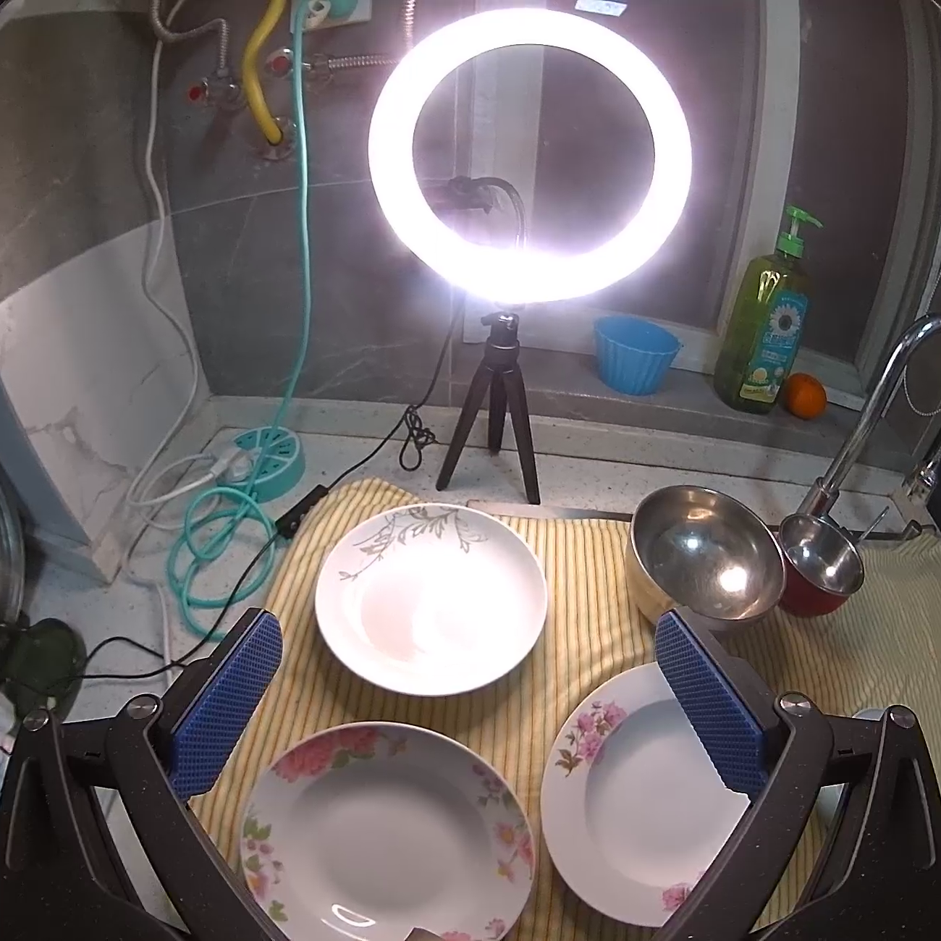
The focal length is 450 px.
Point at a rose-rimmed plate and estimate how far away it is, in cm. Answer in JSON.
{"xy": [641, 811], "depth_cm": 22.6}
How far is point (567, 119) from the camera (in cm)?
38.4
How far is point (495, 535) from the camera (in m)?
0.390
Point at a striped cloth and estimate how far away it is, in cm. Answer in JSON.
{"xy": [528, 707], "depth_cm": 29.2}
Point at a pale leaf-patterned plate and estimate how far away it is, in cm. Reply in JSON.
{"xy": [432, 596], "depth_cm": 36.5}
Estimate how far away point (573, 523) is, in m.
0.448
